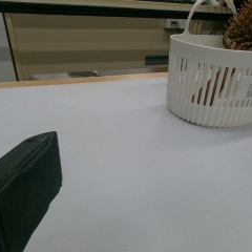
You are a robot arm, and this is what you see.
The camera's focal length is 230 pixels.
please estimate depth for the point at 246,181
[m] 0.207
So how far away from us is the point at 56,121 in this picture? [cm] 30.0
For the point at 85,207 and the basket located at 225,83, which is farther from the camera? basket located at 225,83
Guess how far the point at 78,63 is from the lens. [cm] 143.7
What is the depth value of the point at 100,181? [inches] 8.1
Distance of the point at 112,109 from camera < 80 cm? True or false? true
